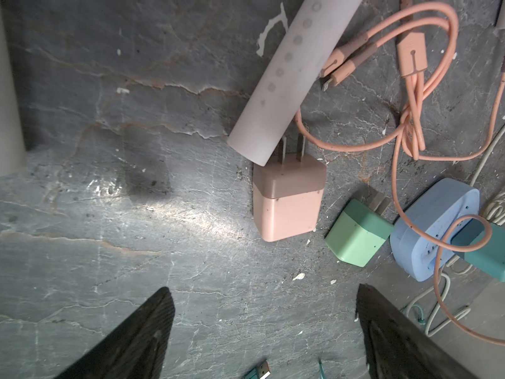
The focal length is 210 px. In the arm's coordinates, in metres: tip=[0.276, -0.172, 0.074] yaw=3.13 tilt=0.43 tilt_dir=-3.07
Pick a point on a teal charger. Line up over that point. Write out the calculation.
Teal charger: pixel (499, 258)
Where the gripper would land: (228, 222)
Error right in the picture ≈ 0.237 m
Error up in the picture ≈ -0.063 m
Picture right, in the arm's axes = (cos(yaw), sin(yaw)) = (cos(3.13), sin(3.13)) = (-1.000, 0.012)
Picture up, in the arm's axes = (-sin(yaw), cos(yaw)) = (-0.012, -1.000)
Move = error right * picture right + error up * picture up = 0.237 * (-1.000, 0.012) + (-0.063) * (-0.012, -1.000) = (-0.236, 0.066) m
Target = tip + move = (0.276, -0.172) + (-0.236, 0.066) = (0.040, -0.106) m
Length of the move = sqrt((-0.236)^2 + 0.066^2) = 0.245 m
Lined up before moving (within 0.02 m)? 0.245 >= 0.02, so no
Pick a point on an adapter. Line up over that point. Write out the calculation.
Adapter: pixel (289, 182)
Where the gripper would land: (228, 222)
Error right in the picture ≈ 0.029 m
Error up in the picture ≈ 0.035 m
Picture right, in the arm's axes = (cos(yaw), sin(yaw)) = (cos(3.13), sin(3.13)) = (-1.000, 0.012)
Picture up, in the arm's axes = (-sin(yaw), cos(yaw)) = (-0.012, -1.000)
Move = error right * picture right + error up * picture up = 0.029 * (-1.000, 0.012) + 0.035 * (-0.012, -1.000) = (-0.029, -0.035) m
Target = tip + move = (0.276, -0.172) + (-0.029, -0.035) = (0.247, -0.207) m
Length of the move = sqrt((-0.029)^2 + (-0.035)^2) = 0.045 m
Lined up before moving (within 0.02 m)? 0.045 >= 0.02, so no
